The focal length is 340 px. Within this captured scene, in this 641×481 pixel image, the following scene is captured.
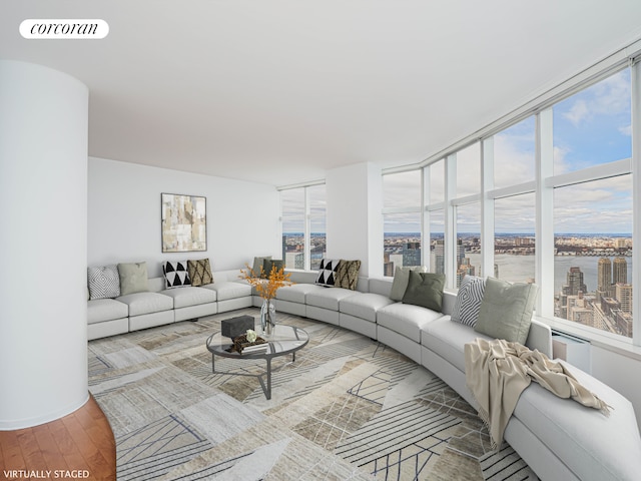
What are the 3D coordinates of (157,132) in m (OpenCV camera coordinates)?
(-1.96, -1.30, 4.06)

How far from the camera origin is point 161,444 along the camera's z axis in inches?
88.5

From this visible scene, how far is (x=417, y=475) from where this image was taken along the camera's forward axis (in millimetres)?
1937

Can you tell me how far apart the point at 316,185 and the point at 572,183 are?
16.7ft

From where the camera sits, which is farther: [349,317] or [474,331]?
[349,317]

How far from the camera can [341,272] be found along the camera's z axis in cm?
570

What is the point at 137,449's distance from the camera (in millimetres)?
2203

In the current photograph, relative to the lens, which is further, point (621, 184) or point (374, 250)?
point (374, 250)

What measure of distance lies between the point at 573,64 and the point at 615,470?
2.61 metres

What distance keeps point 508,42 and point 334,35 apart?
116 cm

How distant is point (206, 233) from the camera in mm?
6691

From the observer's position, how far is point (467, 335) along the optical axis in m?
3.03

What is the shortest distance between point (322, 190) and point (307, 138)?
3.01 meters

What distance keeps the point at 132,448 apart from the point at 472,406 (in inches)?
96.8

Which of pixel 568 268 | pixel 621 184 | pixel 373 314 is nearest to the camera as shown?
pixel 621 184

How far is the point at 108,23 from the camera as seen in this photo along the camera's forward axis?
79.0 inches

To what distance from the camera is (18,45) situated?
2.26 metres

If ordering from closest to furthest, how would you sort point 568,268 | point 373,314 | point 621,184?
point 621,184 → point 568,268 → point 373,314

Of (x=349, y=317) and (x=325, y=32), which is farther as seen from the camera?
(x=349, y=317)

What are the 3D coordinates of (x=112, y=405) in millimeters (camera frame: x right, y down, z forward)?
(-1708, 1354, 2770)

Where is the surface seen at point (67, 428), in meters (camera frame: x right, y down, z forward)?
(-1.85, 1.37, 2.47)

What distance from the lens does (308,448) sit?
2.19 m

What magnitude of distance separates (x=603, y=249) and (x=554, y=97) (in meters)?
1.37
